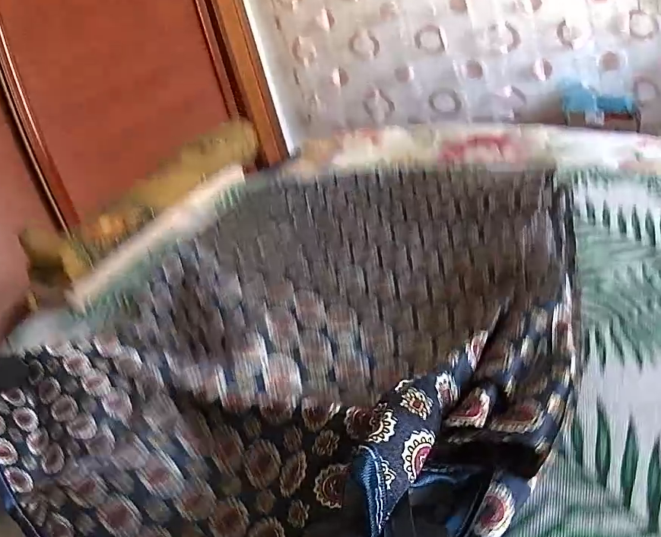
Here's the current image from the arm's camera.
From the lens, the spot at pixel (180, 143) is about 116 centimetres away.
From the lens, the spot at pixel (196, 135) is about 121 centimetres away.
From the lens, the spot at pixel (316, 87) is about 214 centimetres away.
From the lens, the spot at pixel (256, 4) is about 200 centimetres away.
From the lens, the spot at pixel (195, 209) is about 44 centimetres away.
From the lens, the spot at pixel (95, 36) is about 89 centimetres away.
